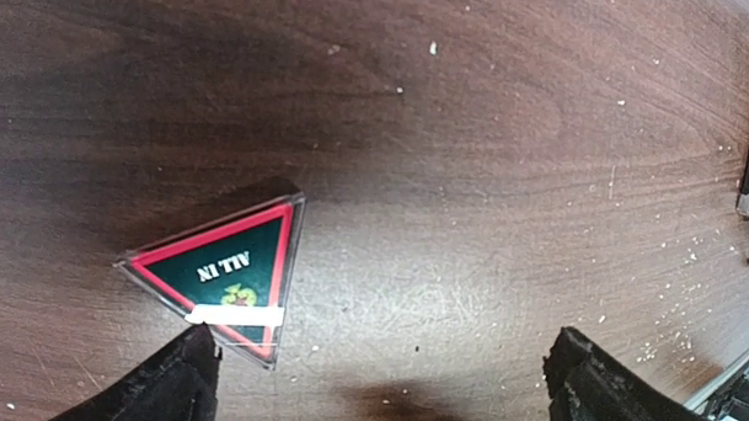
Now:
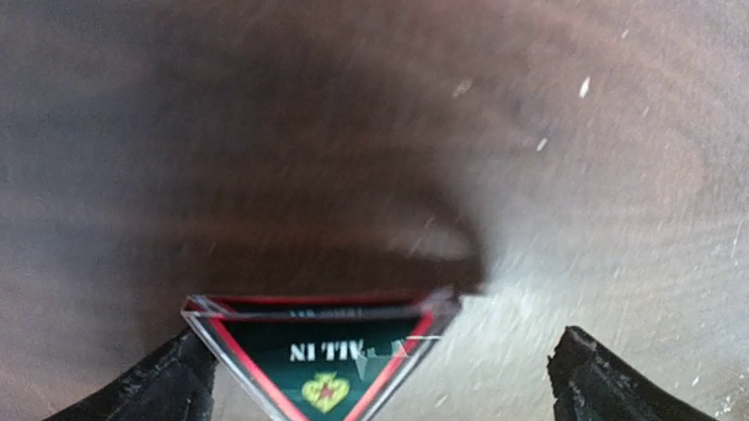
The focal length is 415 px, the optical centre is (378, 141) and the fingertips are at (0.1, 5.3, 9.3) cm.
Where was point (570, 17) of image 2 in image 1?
out of view
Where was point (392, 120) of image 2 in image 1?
[284, 71]
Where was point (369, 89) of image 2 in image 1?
[268, 51]
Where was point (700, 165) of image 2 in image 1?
[556, 112]
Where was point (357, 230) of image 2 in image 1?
[263, 150]
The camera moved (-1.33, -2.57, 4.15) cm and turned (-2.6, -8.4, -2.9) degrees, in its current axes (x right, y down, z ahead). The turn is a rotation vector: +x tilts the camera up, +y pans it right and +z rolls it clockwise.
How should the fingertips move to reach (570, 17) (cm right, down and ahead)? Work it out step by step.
Same point in image 1: out of view, so can't triangulate
Depth by eye ≈ 10.4 cm
Right of the camera ≈ 5.4 cm
Down from the camera ≈ -3.5 cm
Offset = (right, down, depth) - fingertips = (5.4, -3.5, 10.4) - (0.1, 5.3, 9.3) = (5.3, -8.8, 1.1) cm
Between the fingers? no
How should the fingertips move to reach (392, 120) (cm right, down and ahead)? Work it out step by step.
Same point in image 1: (284, 71)
Lens distortion: small
Corrected for the turn = (284, 71) rotated by (2.6, 8.4, 2.9) degrees = (350, 50)
Shift in y = 50 - 120 = -70 px
Pixels from centre = 50 - 141 = -91 px
Depth = (focal length × move down - pixels from centre × move ahead) / shift = (415 × (-2.57) - (-91) × 4.15) / (-70) = (-1066.55 - (-377.65)) / (-70) = -688.9 / (-70) = 9.8 cm
Right of the camera = (x - centre x) × depth / focal length = (392 - 378) × 9.8 / 415 = 0.3 cm
Down from the camera = (y - centre y) × depth / focal length = (120 - 141) × 9.8 / 415 = -0.5 cm
Offset = (right, down, depth) - fingertips = (0.3, -0.5, 9.8) - (0.1, 5.3, 9.3) = (0.2, -5.8, 0.5) cm
Between the fingers? no
